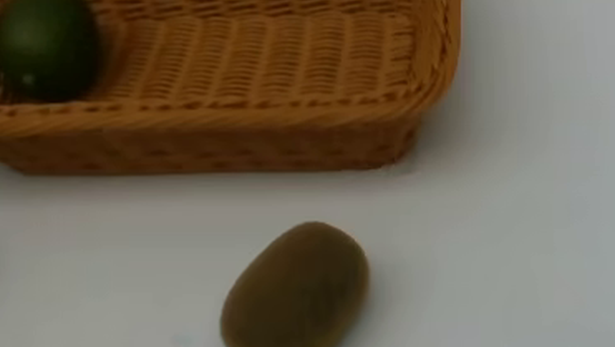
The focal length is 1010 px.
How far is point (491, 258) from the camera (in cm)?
50.5
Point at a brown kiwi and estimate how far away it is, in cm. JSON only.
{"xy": [294, 298], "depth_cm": 45.5}
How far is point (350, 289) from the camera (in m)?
0.469
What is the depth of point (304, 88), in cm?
61.5
